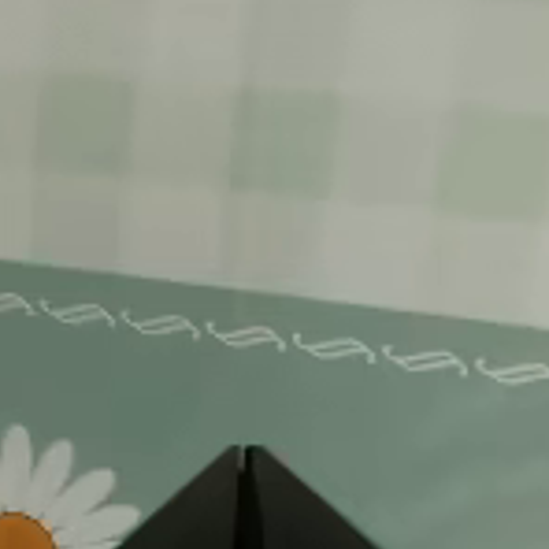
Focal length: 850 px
Input: Can you tell if the spot at (x=536, y=183) is more than 70 cm away from the camera? Format: JSON
Output: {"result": false}
Input: Work out how far the spot at (x=536, y=183) is from the spot at (x=53, y=20). Report lengths in cm. Format: JSON
Output: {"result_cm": 19.8}
Input: Work out how far the spot at (x=298, y=365) is from the spot at (x=491, y=27). Report lengths in cm. Format: JSON
Output: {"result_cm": 14.8}
Input: Depth to the spot at (x=298, y=365), please. Report lengths in cm. Format: JSON
Output: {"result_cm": 34.9}
Input: Where along the depth axis is the spot at (x=335, y=83), counting from the camera (cm)? Format: JSON
Output: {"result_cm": 32.9}
